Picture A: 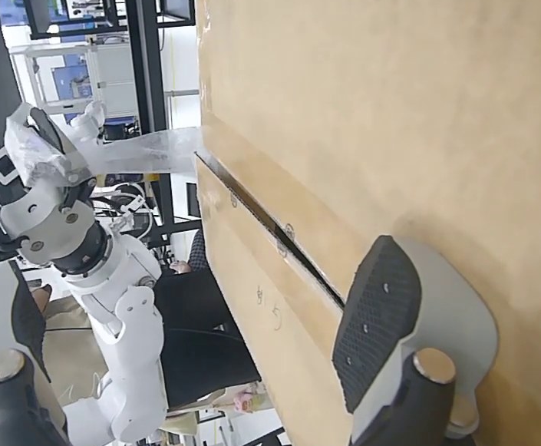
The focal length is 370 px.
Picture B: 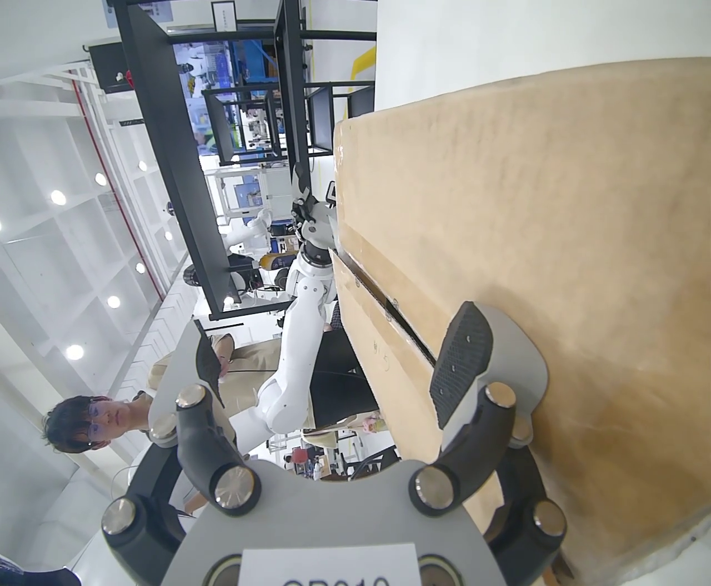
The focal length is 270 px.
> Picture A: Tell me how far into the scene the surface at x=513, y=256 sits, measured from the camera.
74 millimetres
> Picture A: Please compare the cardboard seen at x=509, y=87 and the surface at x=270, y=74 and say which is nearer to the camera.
the cardboard seen at x=509, y=87
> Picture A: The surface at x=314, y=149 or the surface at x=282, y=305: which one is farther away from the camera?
the surface at x=282, y=305
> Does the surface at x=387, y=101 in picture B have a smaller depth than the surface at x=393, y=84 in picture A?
no
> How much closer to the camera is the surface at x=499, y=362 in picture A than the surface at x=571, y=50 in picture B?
101 millimetres
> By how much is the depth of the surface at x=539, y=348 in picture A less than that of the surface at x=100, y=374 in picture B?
3697 millimetres
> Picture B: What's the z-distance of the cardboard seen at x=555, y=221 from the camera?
64 millimetres
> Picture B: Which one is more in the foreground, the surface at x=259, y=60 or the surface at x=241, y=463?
the surface at x=241, y=463
